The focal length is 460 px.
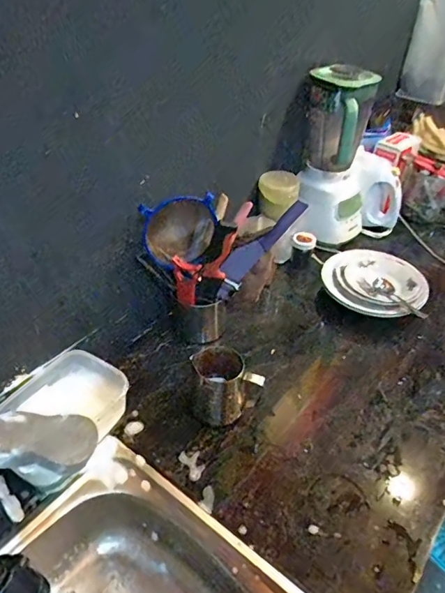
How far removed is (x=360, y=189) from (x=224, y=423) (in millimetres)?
690

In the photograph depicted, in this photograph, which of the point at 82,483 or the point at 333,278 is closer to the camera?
the point at 82,483

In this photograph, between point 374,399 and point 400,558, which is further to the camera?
point 374,399

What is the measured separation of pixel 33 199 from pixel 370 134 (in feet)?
2.927

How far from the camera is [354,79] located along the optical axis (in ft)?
3.326

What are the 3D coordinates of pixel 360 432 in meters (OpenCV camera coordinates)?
(0.227, 0.225, 0.752)

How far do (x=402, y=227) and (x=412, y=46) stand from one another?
0.535 metres

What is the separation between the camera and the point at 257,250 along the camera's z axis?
810 millimetres

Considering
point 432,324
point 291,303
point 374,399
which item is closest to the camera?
point 374,399

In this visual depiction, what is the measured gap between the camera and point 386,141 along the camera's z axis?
1.200 meters

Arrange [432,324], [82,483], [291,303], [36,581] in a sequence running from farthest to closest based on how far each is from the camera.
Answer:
[291,303], [432,324], [82,483], [36,581]

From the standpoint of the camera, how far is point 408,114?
139.0cm

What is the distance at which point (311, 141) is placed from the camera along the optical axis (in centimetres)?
102.9

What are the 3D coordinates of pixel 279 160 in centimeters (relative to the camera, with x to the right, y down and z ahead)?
(13.5, -32.3, 108.6)

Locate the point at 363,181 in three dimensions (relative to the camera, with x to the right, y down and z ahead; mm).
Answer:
(348, -283, 1123)

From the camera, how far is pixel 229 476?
682mm

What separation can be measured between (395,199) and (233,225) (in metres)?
0.675

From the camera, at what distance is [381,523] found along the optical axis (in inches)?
25.45

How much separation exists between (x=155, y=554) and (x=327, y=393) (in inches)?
15.06

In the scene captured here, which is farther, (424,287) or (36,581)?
(424,287)

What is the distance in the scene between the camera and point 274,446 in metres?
0.719

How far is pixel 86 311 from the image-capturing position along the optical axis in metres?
0.808

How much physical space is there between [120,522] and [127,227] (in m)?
0.498
